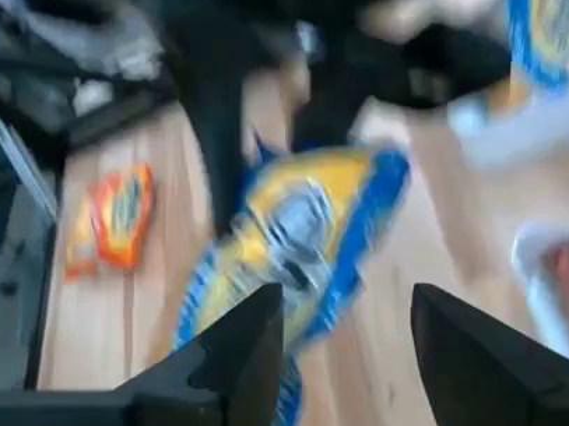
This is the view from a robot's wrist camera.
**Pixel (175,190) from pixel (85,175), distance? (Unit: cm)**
18.6 cm.

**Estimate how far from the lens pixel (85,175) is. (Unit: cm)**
67.8 cm.

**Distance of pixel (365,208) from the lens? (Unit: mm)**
141 mm.

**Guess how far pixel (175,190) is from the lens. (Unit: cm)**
57.8 cm.

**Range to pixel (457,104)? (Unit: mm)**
210 mm.

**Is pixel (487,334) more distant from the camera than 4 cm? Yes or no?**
Yes.

